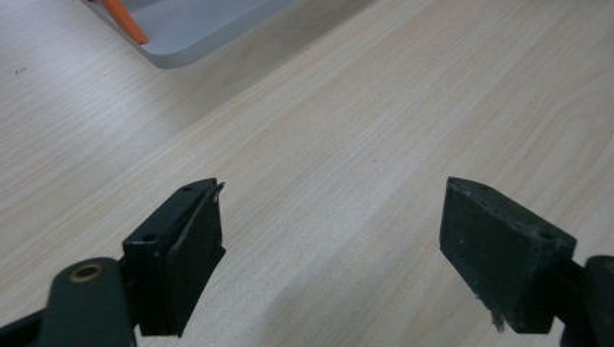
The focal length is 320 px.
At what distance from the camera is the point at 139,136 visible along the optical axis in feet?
0.63

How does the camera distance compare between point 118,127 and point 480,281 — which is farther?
point 118,127

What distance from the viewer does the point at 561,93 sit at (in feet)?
0.57

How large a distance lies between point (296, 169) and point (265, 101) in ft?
0.19

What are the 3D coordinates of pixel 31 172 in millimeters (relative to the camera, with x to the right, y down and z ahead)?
(-164, -1, 186)

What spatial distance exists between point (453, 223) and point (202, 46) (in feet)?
0.69

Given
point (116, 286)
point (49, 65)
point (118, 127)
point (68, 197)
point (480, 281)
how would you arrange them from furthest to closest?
point (49, 65)
point (118, 127)
point (68, 197)
point (480, 281)
point (116, 286)

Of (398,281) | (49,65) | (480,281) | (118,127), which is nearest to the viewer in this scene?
(480,281)

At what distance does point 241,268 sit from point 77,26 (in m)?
0.28

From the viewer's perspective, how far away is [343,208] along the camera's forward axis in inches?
5.89

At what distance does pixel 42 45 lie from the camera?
0.27m

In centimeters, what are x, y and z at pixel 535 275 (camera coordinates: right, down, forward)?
(4.8, 2.2, 6.6)

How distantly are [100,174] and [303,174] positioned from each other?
0.12 metres

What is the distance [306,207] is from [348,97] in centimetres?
7.9

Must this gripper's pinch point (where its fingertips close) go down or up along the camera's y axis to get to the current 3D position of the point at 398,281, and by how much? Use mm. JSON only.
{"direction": "down", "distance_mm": 37}

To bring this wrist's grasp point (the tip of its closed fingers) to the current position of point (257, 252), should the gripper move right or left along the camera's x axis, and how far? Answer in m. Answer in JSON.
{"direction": "left", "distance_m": 0.032}

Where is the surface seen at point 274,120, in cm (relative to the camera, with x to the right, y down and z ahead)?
(-2.0, -3.2, 18.8)

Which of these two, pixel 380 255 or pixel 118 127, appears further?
pixel 118 127

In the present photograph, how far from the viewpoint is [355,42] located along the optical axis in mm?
223

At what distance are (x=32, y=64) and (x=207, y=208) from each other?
0.897 ft

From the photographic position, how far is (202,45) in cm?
22.7

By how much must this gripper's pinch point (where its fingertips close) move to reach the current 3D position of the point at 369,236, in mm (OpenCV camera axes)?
(18, 21, 27)

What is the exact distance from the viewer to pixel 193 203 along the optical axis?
0.08 m

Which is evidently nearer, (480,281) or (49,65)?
(480,281)

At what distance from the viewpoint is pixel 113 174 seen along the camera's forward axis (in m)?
0.18

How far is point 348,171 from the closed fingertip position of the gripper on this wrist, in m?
0.05

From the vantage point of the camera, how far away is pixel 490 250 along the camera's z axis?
0.08 metres
